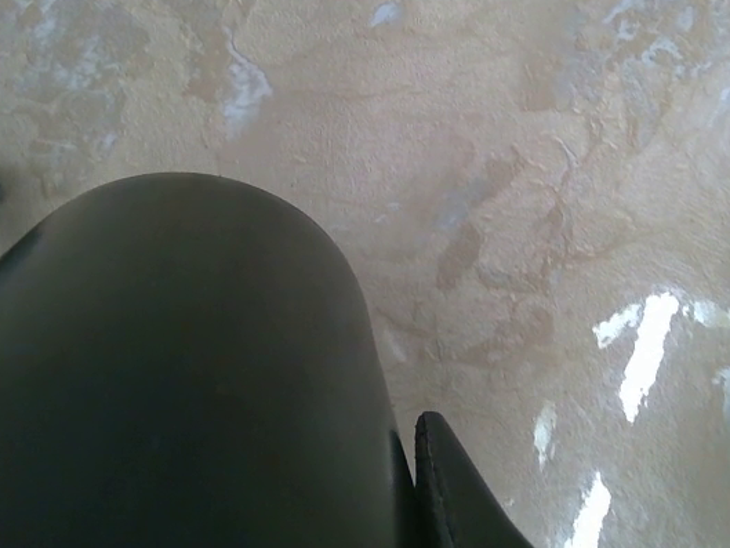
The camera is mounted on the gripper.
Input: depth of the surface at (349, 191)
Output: Roughly 15.0 centimetres.
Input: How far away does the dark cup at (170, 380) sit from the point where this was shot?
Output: Roughly 6.0 centimetres.
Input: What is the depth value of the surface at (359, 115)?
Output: Roughly 15.1 centimetres.
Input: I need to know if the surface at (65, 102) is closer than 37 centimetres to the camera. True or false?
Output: True.
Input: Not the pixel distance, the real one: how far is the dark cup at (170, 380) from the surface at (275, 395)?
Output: Roughly 1.2 centimetres.
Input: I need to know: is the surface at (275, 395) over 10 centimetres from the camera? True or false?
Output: False.
